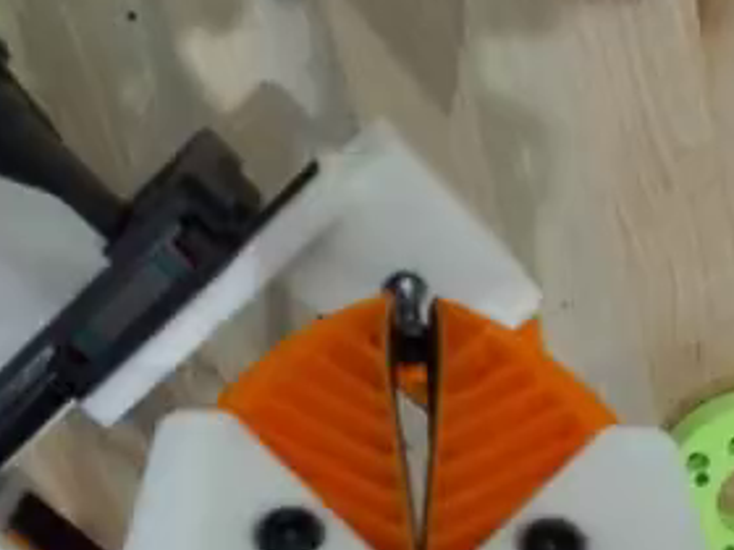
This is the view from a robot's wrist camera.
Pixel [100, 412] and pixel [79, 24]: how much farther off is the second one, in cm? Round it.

16 centimeters

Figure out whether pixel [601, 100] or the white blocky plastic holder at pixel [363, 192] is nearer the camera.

the white blocky plastic holder at pixel [363, 192]

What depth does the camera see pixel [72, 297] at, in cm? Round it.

19 centimeters

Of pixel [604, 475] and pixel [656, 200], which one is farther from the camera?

pixel [656, 200]

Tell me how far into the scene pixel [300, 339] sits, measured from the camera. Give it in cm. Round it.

18 centimeters

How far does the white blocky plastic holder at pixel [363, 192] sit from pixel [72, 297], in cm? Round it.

6 centimeters

